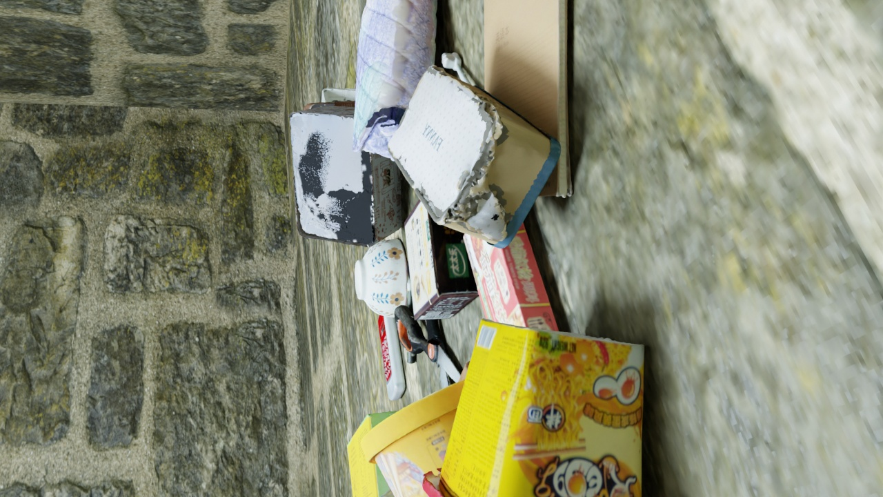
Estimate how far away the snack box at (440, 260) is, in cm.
63.7
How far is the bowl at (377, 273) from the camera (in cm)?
90.6
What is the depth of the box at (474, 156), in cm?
47.9
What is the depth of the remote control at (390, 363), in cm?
93.9
